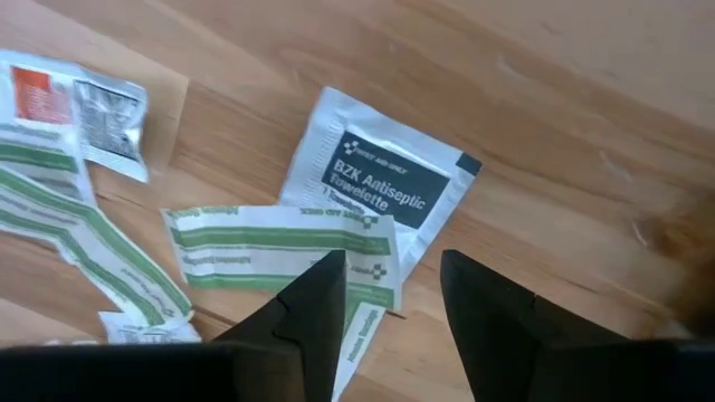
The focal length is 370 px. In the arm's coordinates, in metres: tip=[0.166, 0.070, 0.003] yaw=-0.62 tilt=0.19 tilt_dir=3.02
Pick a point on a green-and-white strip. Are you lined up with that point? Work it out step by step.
Green-and-white strip: pixel (43, 216)
Where the gripper would land: (403, 243)
Error right in the picture ≈ -0.135 m
Error up in the picture ≈ 0.001 m
Picture right, in the arm's axes = (cos(yaw), sin(yaw)) = (cos(-0.62), sin(-0.62)) = (0.814, -0.581)
Picture up, in the arm's axes = (-sin(yaw), cos(yaw)) = (0.581, 0.814)
Move = error right * picture right + error up * picture up = -0.135 * (0.814, -0.581) + 0.001 * (0.581, 0.814) = (-0.109, 0.079) m
Target = tip + move = (0.166, 0.070) + (-0.109, 0.079) = (0.057, 0.149) m
Length of the move = sqrt((-0.109)^2 + 0.079^2) = 0.135 m
Lined up (within 0.02 m)? 0.135 >= 0.02, so no
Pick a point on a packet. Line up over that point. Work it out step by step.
Packet: pixel (56, 95)
Where the gripper would land: (403, 243)
Error right in the picture ≈ -0.112 m
Error up in the picture ≈ 0.045 m
Picture right, in the arm's axes = (cos(yaw), sin(yaw)) = (cos(-0.62), sin(-0.62)) = (0.814, -0.581)
Picture up, in the arm's axes = (-sin(yaw), cos(yaw)) = (0.581, 0.814)
Move = error right * picture right + error up * picture up = -0.112 * (0.814, -0.581) + 0.045 * (0.581, 0.814) = (-0.065, 0.102) m
Target = tip + move = (0.166, 0.070) + (-0.065, 0.102) = (0.101, 0.172) m
Length of the move = sqrt((-0.065)^2 + 0.102^2) = 0.121 m
Lined up before the move (within 0.02 m)? 0.121 >= 0.02, so no
